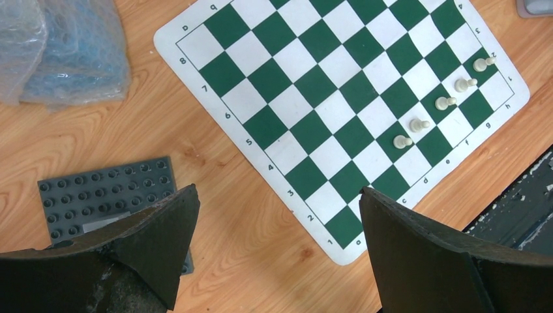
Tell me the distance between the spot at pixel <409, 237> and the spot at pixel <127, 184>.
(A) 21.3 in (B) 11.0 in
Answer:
B
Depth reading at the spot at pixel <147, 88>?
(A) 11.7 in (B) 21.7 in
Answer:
A
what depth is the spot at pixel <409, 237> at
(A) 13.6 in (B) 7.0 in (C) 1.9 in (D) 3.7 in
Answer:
D
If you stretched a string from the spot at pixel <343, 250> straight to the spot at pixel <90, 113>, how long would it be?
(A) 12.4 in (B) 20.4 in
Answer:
A
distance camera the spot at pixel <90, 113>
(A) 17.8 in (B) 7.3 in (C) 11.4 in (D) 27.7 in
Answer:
C
